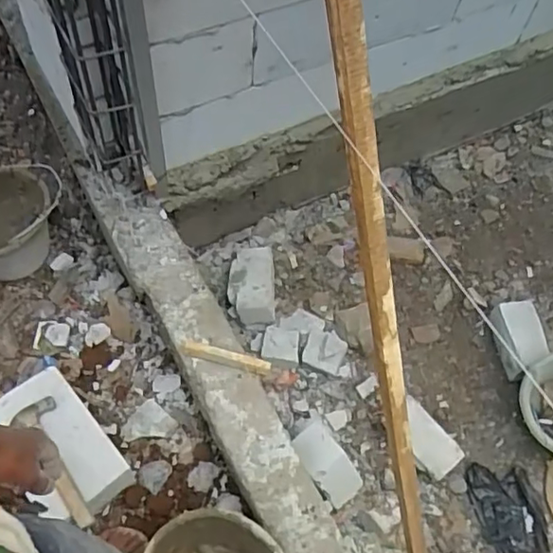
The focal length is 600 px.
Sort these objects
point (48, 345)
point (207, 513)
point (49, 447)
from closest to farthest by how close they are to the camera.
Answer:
1. point (49, 447)
2. point (207, 513)
3. point (48, 345)

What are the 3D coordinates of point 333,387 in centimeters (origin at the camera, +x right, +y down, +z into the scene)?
(15.9, 31.2, 168.7)

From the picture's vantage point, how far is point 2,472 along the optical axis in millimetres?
623

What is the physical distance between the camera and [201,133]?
1530 millimetres

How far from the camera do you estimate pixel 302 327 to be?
1.752 metres

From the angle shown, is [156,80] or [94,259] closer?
[156,80]

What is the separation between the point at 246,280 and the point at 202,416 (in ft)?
1.433

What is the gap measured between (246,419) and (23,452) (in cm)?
71.6

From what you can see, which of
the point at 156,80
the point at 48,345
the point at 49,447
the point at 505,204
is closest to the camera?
the point at 49,447

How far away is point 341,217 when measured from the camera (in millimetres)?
2006

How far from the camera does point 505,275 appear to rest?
6.224 ft

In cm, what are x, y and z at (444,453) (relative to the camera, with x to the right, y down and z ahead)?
(42.2, 44.5, 152.8)

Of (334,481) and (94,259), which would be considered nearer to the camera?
(334,481)

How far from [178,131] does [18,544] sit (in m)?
1.203

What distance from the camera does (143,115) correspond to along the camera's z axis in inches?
55.77

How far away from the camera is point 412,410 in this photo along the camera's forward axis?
5.119ft

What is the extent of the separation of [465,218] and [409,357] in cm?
55.8

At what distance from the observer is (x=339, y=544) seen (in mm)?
1207

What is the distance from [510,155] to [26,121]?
1.702 m

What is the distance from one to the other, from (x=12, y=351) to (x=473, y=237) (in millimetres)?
1430

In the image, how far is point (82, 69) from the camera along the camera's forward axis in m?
1.243

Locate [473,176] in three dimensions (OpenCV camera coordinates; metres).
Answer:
(0.690, -0.350, 2.143)

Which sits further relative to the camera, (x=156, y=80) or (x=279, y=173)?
(x=279, y=173)
